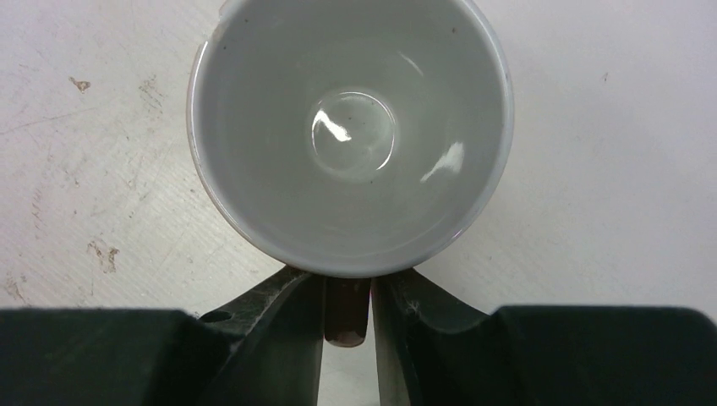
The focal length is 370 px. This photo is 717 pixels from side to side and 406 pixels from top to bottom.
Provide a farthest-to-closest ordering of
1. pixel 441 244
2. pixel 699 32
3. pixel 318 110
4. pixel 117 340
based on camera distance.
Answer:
pixel 699 32 → pixel 318 110 → pixel 441 244 → pixel 117 340

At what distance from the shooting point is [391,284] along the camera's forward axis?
9.6cm

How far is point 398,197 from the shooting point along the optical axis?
0.121 metres

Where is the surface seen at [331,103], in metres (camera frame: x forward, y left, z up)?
(0.140, 0.009, 0.038)

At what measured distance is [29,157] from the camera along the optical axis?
20.1cm

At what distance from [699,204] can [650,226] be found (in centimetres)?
2.9

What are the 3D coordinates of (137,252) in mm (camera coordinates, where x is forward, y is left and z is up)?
(209, 125, -29)

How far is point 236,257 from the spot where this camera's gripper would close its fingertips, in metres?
0.089

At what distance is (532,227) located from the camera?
0.205 meters

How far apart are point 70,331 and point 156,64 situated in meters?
0.200

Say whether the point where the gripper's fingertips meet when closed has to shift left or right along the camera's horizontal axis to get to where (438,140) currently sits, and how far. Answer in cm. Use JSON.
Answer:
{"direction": "right", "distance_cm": 3.0}

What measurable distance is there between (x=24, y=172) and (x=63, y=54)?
0.069 metres

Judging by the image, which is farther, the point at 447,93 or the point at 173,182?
the point at 173,182

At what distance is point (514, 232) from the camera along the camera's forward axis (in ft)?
0.675

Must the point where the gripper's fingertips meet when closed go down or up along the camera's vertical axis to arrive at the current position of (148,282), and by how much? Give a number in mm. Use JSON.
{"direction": "down", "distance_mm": 28}

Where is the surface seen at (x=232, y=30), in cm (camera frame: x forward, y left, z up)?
(9.4, 3.2, 4.4)

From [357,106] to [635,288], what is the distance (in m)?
0.195

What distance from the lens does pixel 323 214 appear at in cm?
11.8

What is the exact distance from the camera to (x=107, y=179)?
20.3cm

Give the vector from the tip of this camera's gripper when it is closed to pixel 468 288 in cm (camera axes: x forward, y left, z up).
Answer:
(6.1, -6.8, -3.1)

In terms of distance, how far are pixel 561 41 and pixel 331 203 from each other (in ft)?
0.518

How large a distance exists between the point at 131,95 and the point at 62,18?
52 mm

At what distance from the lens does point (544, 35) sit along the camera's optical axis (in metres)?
0.191

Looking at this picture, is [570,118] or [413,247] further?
[570,118]

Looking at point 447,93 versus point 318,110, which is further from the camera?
point 318,110

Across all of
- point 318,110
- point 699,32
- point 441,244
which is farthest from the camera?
point 699,32

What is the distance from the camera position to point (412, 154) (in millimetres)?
129
